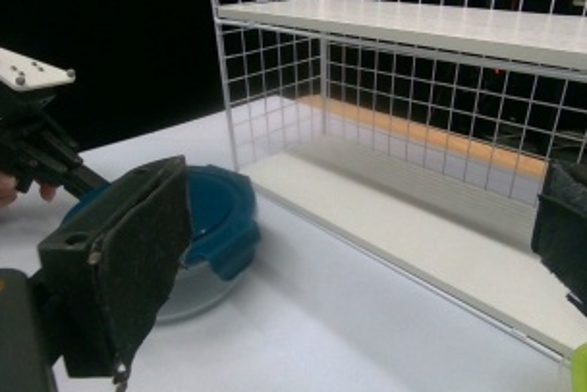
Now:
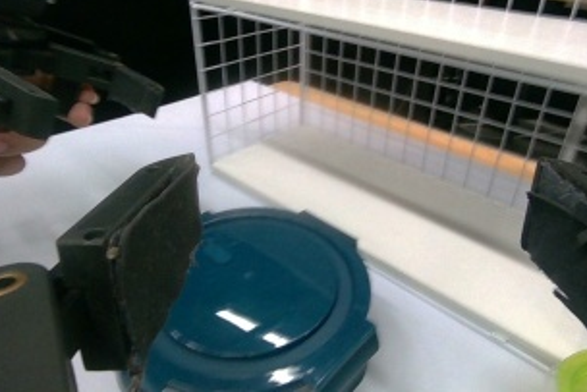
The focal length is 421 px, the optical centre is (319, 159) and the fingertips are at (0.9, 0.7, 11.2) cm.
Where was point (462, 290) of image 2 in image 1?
[482, 288]
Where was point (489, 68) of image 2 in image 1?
[506, 62]
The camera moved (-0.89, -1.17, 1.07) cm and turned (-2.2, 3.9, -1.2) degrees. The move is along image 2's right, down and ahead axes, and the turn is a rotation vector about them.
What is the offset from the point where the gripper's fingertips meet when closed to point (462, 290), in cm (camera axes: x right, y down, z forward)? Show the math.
Match in image 1: (482, 288)
Lens distortion: small
Without the rotation = (482, 288) rotated by (2.2, -3.9, 1.2) degrees = (446, 271)
Disparity in y = 271 - 290 = -19 px
Pixels from centre = 271 - 159 = 112 px
Depth = (focal length × move down - pixels from centre × move ahead) / disparity = (421 × (-1.17) - 112 × 1.07) / (-19) = (-492.57 - 119.84) / (-19) = -612.41 / (-19) = 32.2 cm
Right of the camera = (x - centre x) × depth / focal length = (462 - 319) × 32.2 / 421 = 10.9 cm
Down from the camera = (y - centre y) × depth / focal length = (290 - 159) × 32.2 / 421 = 10.0 cm
Offset = (right, down, depth) - fingertips = (10.9, 10.0, 32.2) - (0.9, 0.7, 11.2) = (10.0, 9.3, 21.0) cm
Would the fingertips close on that exact spot? no
